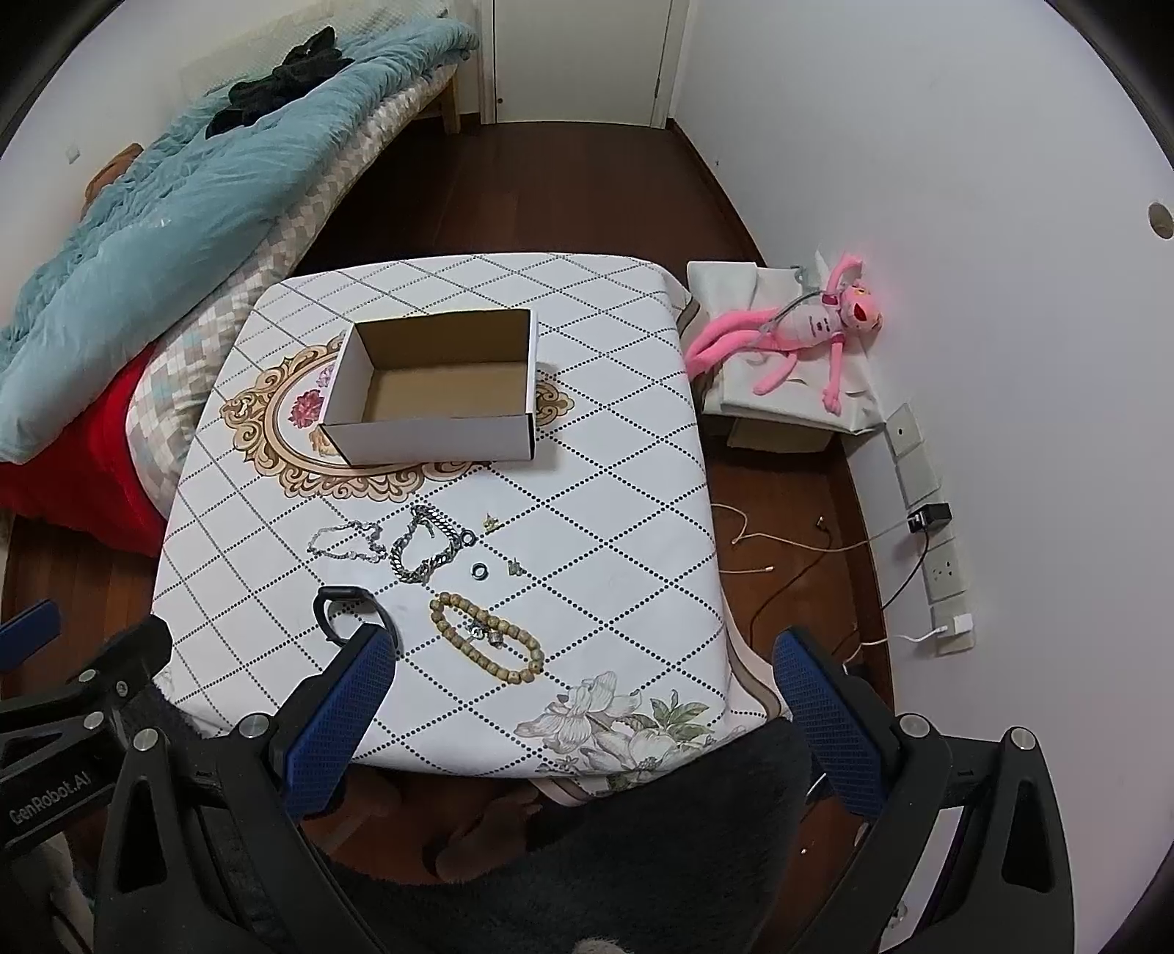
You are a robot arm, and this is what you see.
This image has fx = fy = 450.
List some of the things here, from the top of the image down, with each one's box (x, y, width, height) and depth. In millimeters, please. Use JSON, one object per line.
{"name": "pink panther plush toy", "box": [685, 254, 198, 161], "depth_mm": 748}
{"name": "white cardboard box", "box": [320, 309, 217, 158], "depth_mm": 426}
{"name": "black power adapter", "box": [908, 503, 44, 31], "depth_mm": 550}
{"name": "black ring", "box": [313, 586, 88, 69], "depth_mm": 313}
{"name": "wooden bead bracelet", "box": [429, 592, 115, 93], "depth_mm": 334}

